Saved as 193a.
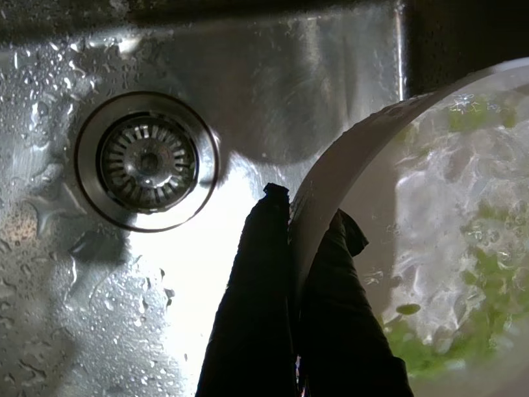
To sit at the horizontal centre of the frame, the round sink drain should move right.
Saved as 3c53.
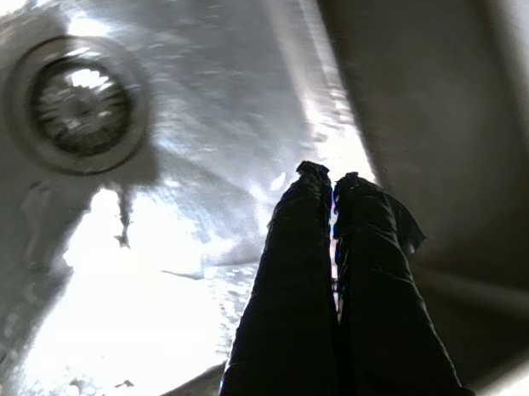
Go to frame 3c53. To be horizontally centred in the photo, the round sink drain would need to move right.
